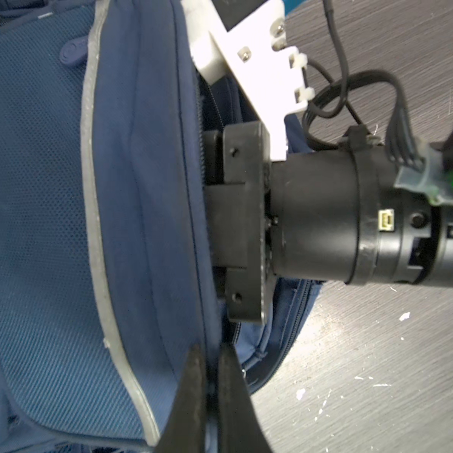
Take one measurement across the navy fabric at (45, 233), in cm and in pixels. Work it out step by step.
Physical span: about 21.7 cm
Edge pixels: (21, 19), (69, 432)
Span in pixels = sqrt((69 - 21)^2 + (432 - 19)^2) = 416 px
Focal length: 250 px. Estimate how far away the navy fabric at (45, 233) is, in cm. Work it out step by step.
Depth = focal length * physical span / span in pixels = 250 * 21.7 / 416 = 13.0 cm
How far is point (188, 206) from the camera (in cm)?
8.3
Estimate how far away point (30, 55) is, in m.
0.145
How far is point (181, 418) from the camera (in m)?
0.057
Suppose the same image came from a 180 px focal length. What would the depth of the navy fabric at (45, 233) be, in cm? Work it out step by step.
Depth = focal length * physical span / span in pixels = 180 * 21.7 / 416 = 9.4 cm
